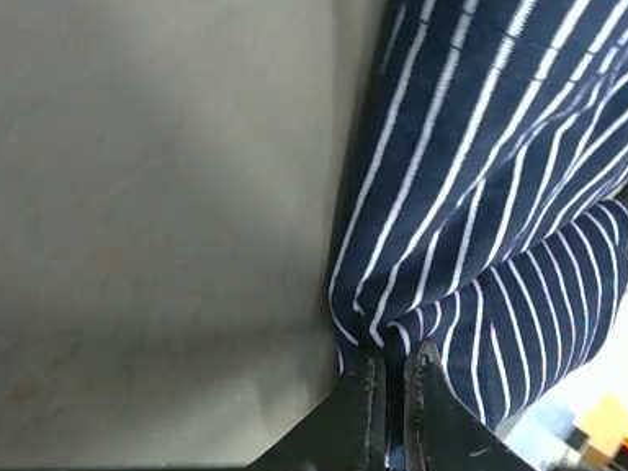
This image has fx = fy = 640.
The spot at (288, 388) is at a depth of 144 mm.
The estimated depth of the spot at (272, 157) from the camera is 101 mm.
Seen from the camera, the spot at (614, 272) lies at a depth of 178 mm.
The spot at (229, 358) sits 120 mm from the camera.
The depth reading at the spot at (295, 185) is 109 mm.
